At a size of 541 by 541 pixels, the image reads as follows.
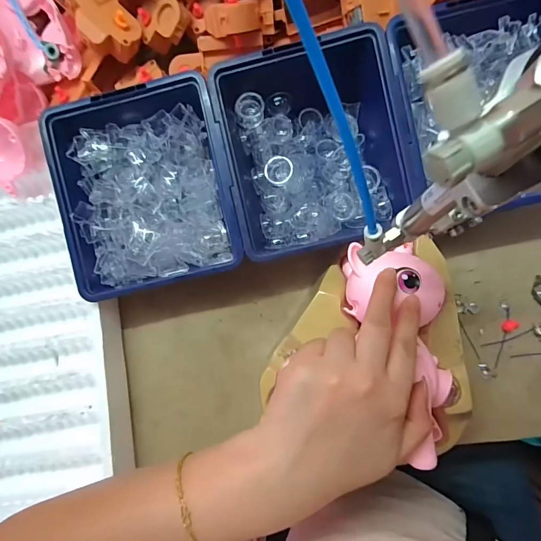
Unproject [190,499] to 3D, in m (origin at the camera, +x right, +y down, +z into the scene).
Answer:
(-0.046, 0.130, 0.207)

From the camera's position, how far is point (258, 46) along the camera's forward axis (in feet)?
1.112

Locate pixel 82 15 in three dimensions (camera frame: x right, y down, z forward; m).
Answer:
(-0.164, -0.223, 0.318)

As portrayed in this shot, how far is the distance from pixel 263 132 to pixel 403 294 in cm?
18.7

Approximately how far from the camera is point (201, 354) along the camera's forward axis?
34.3cm

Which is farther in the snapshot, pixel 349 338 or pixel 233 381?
pixel 233 381

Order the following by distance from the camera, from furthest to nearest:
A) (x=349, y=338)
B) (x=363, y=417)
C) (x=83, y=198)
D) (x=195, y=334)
(x=195, y=334), (x=83, y=198), (x=349, y=338), (x=363, y=417)

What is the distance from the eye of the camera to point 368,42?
0.954ft

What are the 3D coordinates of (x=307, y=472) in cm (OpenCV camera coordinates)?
(2.0, 11.0, 19.8)

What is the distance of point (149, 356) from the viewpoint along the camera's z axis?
0.353 metres

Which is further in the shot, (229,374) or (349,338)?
(229,374)

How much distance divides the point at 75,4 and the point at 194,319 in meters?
0.299

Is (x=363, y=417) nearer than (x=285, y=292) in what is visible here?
Yes

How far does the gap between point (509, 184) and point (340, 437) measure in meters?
0.153

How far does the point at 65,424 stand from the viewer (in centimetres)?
33.9

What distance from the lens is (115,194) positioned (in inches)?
12.69

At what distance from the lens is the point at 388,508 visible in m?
0.329

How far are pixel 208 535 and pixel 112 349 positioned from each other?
0.180m

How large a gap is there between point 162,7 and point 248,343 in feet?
1.048

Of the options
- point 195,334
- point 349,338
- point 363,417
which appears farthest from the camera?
point 195,334

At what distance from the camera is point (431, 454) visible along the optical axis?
231 millimetres

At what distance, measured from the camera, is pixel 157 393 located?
1.135 ft

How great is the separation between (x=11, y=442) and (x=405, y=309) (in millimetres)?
374
